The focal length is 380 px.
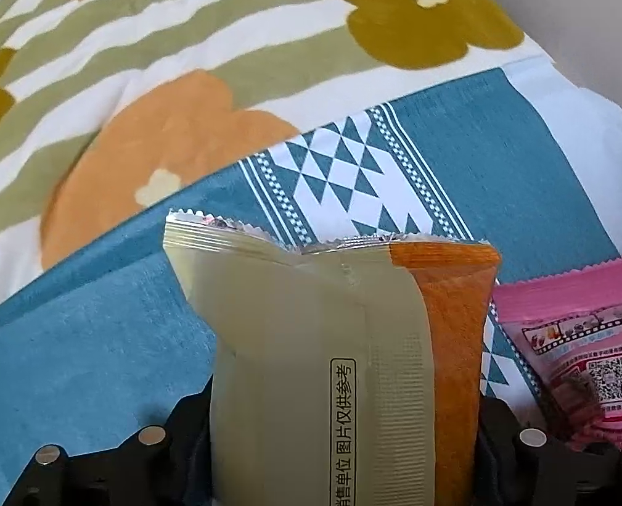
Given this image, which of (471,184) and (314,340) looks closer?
(314,340)

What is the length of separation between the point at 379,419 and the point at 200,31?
0.50m

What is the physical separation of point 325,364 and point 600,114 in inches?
20.58

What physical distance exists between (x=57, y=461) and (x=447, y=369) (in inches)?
3.75

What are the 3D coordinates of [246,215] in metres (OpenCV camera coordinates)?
(-0.057, -0.034, 0.335)

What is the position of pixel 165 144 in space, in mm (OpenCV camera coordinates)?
(-155, -115, 370)

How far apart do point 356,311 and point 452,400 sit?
0.104 ft

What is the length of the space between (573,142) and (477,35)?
0.19 m

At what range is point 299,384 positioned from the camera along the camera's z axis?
0.08 m

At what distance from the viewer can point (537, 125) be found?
367 mm

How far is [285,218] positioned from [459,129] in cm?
20.8

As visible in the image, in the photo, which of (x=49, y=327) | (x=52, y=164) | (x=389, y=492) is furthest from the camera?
(x=52, y=164)

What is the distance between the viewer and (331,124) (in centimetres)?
36.8

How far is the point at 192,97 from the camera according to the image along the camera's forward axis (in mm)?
388

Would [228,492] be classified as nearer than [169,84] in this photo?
Yes

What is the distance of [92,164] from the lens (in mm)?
359

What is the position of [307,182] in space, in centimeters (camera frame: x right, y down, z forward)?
(-0.4, -6.5, 34.8)

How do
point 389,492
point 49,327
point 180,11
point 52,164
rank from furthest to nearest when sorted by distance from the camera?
1. point 180,11
2. point 52,164
3. point 49,327
4. point 389,492

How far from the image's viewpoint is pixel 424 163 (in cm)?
35.6

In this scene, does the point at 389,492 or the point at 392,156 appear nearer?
the point at 389,492

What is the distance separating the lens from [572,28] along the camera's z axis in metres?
0.45

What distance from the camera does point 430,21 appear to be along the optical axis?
0.42 metres

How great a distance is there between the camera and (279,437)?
0.255ft
